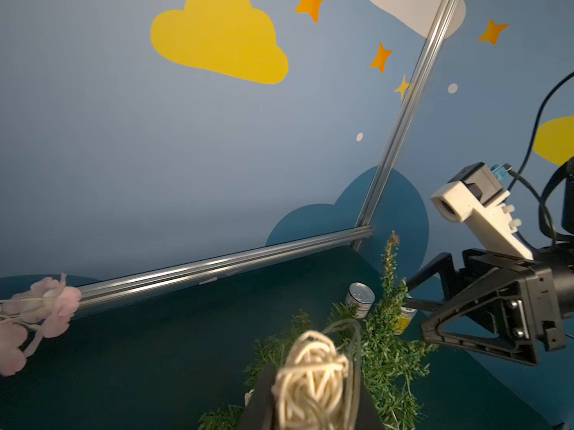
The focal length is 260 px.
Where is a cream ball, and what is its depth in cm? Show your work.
Pixel: (312, 379)
Edges: (276, 374), (361, 374)
Apparent size = 361 - 276 = 85 px
Real size: about 2.7 cm
Depth = focal length * real size / apparent size = 260 * 2.7 / 85 = 8.3 cm
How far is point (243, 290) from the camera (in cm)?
68.7
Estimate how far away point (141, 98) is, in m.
0.423
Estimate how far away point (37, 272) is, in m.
0.463
